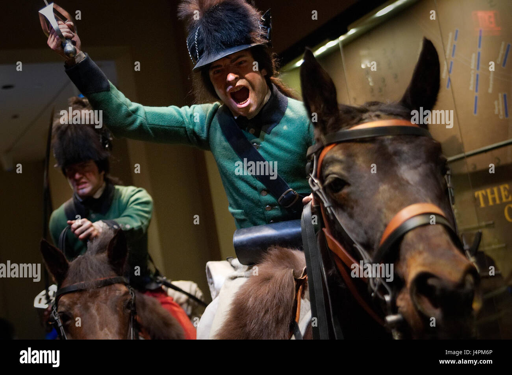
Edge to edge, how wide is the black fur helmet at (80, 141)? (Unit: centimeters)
22.8
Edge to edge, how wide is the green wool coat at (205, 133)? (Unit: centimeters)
40.2
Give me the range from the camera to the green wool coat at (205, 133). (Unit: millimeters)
2361
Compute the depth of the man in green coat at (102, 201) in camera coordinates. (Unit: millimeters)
2702
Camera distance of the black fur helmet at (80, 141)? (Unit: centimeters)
268.4
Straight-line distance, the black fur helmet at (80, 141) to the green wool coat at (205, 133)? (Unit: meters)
0.572
